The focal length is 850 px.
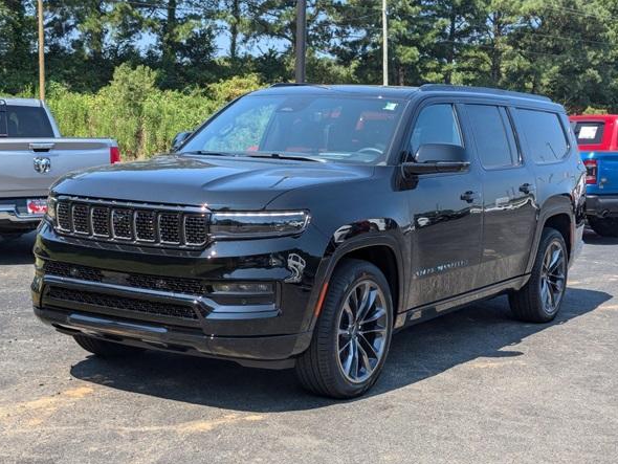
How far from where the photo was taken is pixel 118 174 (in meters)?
4.85

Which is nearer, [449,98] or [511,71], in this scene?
[449,98]

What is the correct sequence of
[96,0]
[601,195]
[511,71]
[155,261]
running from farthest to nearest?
[511,71], [96,0], [601,195], [155,261]

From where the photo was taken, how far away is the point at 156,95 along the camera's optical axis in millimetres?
37205

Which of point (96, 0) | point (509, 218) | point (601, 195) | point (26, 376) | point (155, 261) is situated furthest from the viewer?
point (96, 0)

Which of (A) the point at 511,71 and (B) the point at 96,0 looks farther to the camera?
(A) the point at 511,71

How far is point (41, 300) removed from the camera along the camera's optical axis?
16.1 ft

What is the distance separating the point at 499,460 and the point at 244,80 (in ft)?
146

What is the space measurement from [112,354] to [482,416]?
2.48 meters

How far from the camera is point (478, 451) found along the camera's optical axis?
4.23 meters

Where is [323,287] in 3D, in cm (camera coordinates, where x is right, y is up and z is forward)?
(8, -30, 463)

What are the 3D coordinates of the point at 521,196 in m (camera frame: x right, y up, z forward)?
(1.69, 0.28, 6.80)

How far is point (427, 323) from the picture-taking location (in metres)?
7.28

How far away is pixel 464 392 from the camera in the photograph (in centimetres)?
526

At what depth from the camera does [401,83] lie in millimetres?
55259

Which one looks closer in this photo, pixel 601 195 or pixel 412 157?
pixel 412 157

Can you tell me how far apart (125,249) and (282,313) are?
2.98 ft

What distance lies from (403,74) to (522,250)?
4964 cm

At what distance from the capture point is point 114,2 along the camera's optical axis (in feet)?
158

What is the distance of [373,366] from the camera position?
5.16 metres

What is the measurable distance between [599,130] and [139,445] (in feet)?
43.4

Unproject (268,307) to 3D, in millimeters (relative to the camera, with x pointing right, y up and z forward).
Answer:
(-210, -393, 4431)

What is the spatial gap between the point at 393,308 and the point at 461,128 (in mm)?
1632
